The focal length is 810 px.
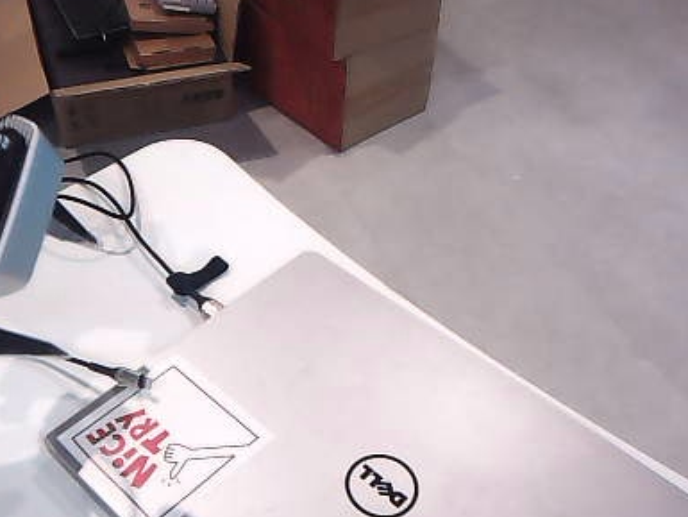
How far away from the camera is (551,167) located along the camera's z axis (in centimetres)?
185.5

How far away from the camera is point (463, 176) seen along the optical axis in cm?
182.0

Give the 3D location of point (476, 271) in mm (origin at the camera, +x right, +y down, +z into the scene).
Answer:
(254, 25, 1598)

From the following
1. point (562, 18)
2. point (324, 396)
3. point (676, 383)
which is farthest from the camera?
point (562, 18)

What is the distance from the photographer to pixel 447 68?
2157mm

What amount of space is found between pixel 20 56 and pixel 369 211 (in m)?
0.902

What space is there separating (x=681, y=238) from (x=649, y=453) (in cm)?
55.1

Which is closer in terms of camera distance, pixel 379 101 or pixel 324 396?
pixel 324 396

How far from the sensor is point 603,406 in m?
1.374

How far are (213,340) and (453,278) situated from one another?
1.107m

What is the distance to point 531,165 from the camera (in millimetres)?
1858

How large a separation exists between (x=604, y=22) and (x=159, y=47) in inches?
49.78

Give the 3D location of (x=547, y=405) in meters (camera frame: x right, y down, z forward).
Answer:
(0.121, 0.088, 0.494)

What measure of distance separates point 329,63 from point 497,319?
651mm

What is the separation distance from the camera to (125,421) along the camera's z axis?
0.466 meters

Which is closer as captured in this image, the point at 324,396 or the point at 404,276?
the point at 324,396

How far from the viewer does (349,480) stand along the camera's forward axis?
1.464ft

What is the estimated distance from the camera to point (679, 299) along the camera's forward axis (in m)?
1.569

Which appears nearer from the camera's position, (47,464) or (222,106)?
(47,464)

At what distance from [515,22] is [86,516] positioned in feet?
7.107

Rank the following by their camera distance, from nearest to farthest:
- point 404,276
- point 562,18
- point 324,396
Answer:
point 324,396
point 404,276
point 562,18

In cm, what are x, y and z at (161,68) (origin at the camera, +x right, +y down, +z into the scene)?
(-41.0, -42.6, 182.6)

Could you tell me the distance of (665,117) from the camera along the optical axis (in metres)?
2.019
